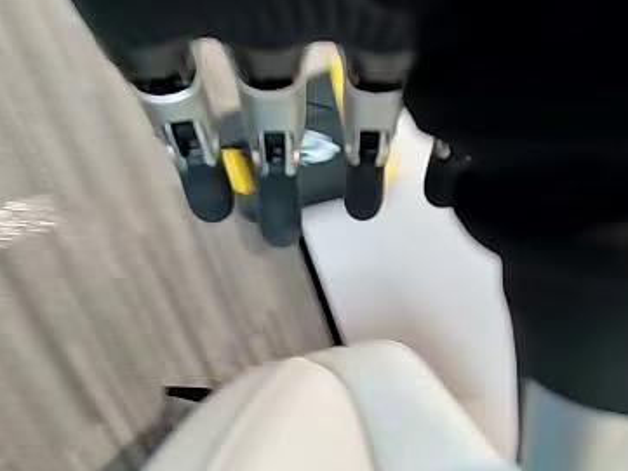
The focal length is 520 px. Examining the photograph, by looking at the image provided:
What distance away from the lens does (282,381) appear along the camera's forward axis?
36.15 inches

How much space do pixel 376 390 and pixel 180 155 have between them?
3.083 feet

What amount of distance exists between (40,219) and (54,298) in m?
0.123

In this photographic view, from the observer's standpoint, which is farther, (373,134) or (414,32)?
(373,134)

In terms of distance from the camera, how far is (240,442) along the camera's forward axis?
75.1cm

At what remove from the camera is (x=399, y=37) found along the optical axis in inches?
2.55

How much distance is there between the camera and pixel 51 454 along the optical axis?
719 millimetres

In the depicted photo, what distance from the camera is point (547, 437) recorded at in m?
0.060

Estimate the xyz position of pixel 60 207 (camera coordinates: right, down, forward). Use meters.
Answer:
(-0.403, -0.040, 0.877)

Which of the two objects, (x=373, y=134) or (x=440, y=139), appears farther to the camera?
(x=373, y=134)

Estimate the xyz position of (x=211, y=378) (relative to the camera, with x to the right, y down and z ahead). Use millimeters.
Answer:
(-211, 294, 1064)

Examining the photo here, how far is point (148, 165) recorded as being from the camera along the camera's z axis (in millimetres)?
1094

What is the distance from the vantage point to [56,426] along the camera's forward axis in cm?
73.9

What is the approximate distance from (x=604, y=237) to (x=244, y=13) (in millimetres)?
51

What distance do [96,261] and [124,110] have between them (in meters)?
0.330

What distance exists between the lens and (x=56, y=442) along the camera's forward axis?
0.730 meters

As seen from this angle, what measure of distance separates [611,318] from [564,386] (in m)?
0.011

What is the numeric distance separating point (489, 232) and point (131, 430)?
91.0 cm

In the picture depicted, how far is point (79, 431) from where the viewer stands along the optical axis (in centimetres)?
76.5

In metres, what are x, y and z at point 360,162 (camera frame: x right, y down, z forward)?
(0.015, -0.022, 0.170)
